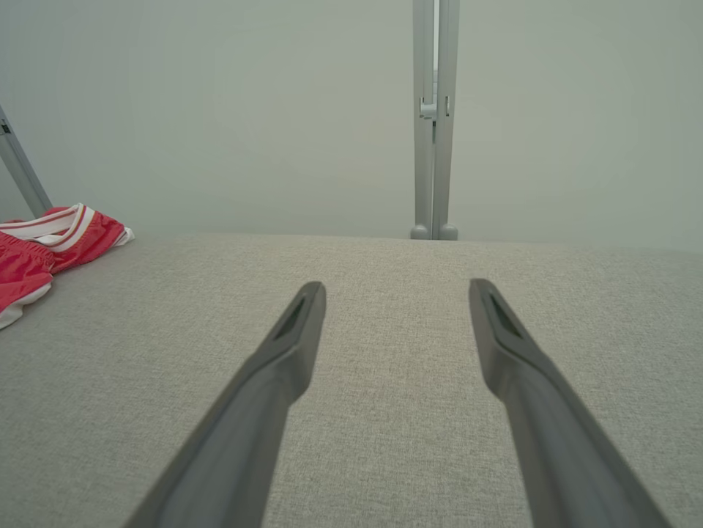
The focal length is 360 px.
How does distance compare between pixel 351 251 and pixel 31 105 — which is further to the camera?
pixel 31 105

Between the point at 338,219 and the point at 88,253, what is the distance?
44.2 centimetres

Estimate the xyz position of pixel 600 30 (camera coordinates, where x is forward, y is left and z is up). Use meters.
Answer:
(0.516, -0.389, 0.367)

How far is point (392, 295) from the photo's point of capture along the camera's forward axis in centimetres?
35.2

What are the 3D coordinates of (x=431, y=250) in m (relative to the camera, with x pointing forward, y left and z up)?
(0.427, -0.097, 0.016)

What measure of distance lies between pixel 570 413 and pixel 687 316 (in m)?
0.345

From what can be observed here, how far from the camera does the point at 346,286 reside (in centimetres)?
37.2

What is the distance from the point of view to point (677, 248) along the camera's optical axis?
25.24 inches

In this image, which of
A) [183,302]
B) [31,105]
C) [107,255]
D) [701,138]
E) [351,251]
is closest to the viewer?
[183,302]

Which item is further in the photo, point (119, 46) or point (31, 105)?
point (31, 105)

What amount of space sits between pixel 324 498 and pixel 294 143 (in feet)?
2.115

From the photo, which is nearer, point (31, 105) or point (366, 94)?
point (366, 94)

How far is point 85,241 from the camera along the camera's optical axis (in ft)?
1.520

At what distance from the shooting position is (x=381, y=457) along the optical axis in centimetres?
22.1

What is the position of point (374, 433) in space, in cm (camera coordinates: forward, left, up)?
(23.4, -1.5, -11.1)

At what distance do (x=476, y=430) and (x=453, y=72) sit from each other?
581 millimetres

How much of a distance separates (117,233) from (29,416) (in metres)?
0.284

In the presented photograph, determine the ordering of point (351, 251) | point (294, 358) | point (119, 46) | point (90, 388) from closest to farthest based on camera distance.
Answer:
point (294, 358) → point (90, 388) → point (351, 251) → point (119, 46)

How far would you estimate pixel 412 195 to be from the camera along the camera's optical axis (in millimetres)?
719

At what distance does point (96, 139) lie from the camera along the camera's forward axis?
2.692 feet

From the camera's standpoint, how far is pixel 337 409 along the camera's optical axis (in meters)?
0.251

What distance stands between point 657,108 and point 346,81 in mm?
534

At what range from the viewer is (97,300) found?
39.3cm
